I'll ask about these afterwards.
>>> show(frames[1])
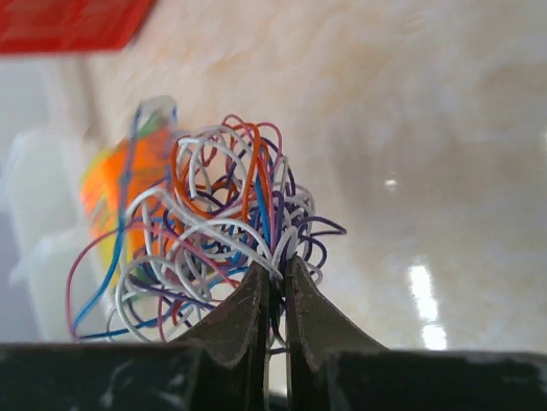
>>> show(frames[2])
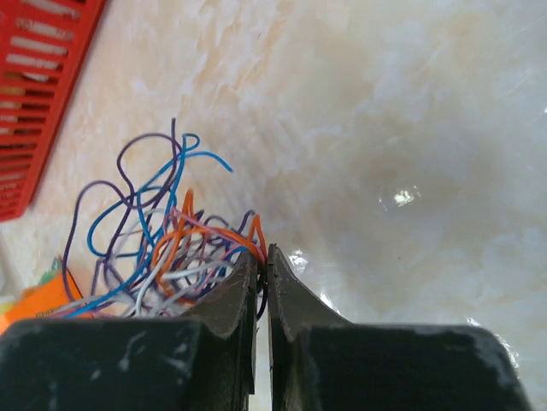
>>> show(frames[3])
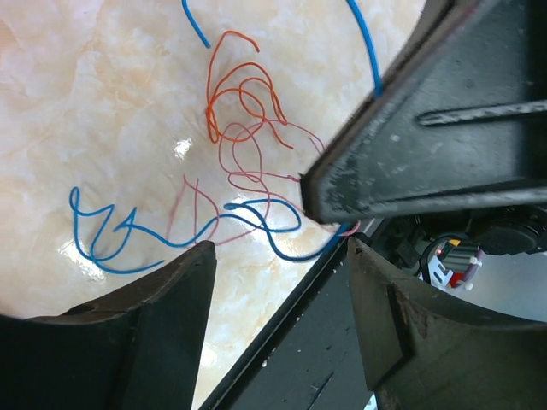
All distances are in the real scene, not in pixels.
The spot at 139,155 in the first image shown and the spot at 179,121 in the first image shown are 4.8 cm apart.
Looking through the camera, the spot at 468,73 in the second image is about 14.5 cm away.
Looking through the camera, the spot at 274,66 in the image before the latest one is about 19.6 cm away.
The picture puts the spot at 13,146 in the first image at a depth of 49.1 cm.
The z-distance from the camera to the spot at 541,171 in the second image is 13.6 cm.
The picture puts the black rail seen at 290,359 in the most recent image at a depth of 28.7 cm.
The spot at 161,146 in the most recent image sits 25.0 cm from the camera.
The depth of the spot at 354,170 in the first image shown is 23.4 cm.
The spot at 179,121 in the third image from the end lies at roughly 36.3 cm from the camera.
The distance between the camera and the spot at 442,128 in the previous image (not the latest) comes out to 15.3 cm.
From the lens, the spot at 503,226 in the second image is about 14.5 cm away.
